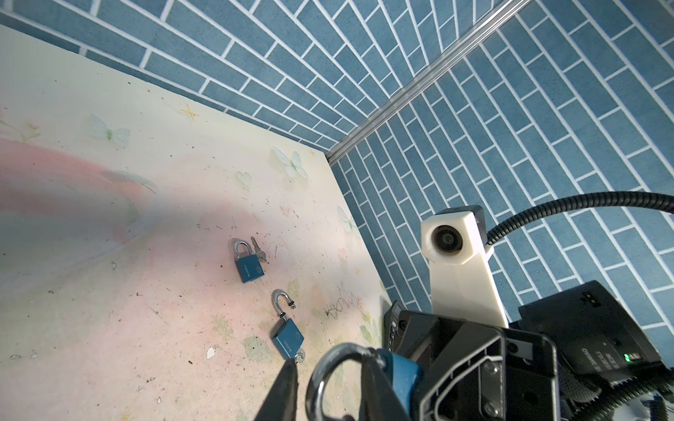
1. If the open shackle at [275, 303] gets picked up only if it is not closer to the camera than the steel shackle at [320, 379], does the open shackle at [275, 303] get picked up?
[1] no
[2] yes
[2]
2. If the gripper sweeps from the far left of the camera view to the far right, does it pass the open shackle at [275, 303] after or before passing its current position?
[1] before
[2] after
[1]
